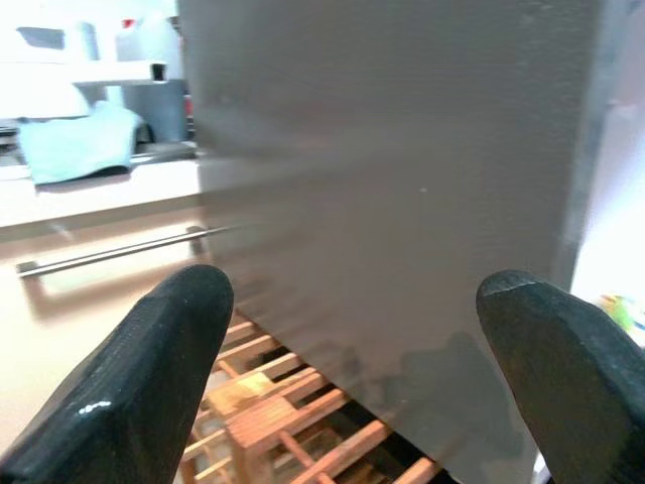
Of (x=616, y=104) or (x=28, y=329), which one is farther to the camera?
(x=28, y=329)

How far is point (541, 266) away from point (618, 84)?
0.081 metres

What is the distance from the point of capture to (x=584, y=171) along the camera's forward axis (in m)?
0.168

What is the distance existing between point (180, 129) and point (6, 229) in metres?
0.451

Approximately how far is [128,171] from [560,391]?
469 millimetres

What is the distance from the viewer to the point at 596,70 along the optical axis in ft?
0.497

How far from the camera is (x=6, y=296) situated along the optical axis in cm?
41.1

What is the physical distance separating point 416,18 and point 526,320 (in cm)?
17.8

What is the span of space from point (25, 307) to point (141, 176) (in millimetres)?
179

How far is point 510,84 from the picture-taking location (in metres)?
0.175

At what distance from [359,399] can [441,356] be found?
0.116 m

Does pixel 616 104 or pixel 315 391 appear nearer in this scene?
pixel 616 104

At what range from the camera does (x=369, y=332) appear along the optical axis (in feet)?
1.005

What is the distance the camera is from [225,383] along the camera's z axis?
0.367 meters

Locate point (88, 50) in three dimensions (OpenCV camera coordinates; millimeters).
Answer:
(-403, -331, 684)

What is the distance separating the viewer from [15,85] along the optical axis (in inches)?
23.38

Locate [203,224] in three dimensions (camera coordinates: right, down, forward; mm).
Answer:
(-156, -27, 517)

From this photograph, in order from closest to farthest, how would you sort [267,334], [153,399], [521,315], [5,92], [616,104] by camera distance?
[153,399] → [521,315] → [616,104] → [267,334] → [5,92]

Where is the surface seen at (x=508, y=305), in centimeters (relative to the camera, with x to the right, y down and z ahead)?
(4.0, 1.3, 8.9)

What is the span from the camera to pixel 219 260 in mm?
508

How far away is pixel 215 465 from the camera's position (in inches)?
19.71

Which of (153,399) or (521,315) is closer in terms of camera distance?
(153,399)

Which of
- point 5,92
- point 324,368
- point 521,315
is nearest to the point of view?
point 521,315
